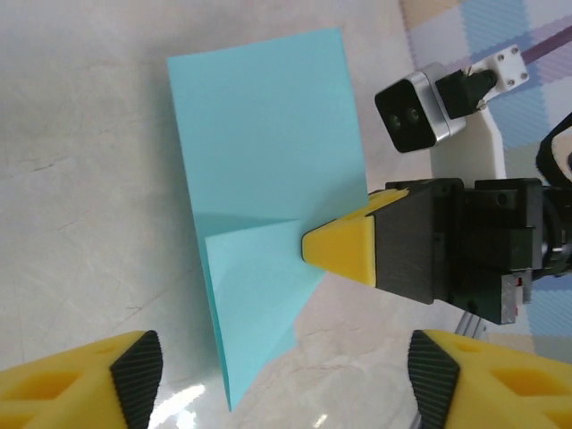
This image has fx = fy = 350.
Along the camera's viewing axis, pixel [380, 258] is 16.7 centimeters out.
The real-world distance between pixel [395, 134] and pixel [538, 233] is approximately 9.4 centimeters.
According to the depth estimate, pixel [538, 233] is 15.7 centimeters from the camera.
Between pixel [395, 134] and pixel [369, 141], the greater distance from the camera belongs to pixel [369, 141].
